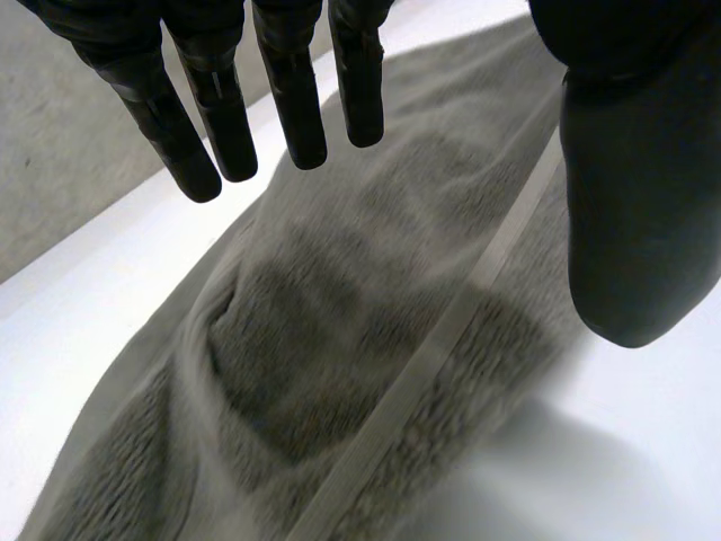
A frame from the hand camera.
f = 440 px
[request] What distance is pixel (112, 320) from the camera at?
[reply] Roughly 0.349 m.
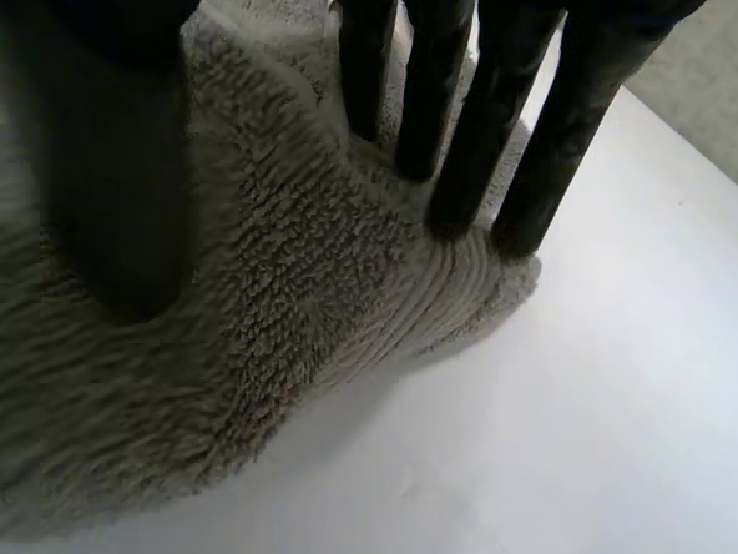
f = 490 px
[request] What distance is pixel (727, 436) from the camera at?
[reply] Roughly 0.225 m.
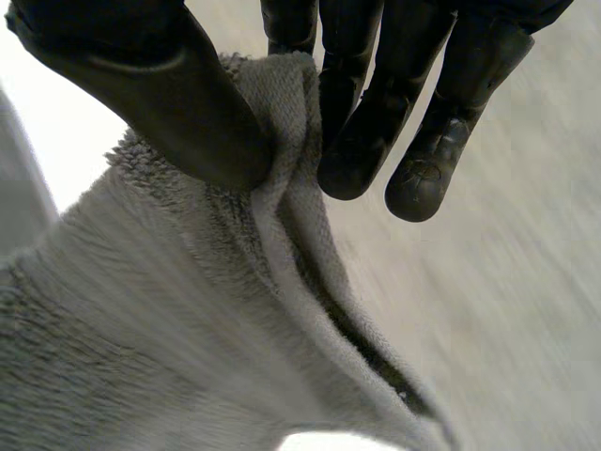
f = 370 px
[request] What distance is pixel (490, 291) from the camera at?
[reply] Roughly 0.506 m.
